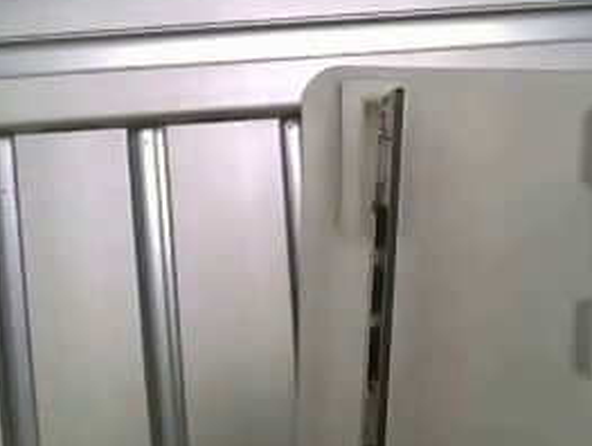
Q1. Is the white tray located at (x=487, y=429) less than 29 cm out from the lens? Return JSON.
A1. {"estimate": true}

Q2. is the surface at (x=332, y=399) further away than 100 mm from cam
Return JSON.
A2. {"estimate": true}

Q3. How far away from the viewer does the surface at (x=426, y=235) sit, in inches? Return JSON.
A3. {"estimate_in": 8.7}

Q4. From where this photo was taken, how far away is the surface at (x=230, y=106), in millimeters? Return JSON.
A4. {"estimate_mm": 226}

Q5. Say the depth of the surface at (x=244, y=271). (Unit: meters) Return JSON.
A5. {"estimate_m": 0.229}

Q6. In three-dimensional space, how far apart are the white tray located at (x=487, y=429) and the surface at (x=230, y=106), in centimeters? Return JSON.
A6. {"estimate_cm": 10.4}

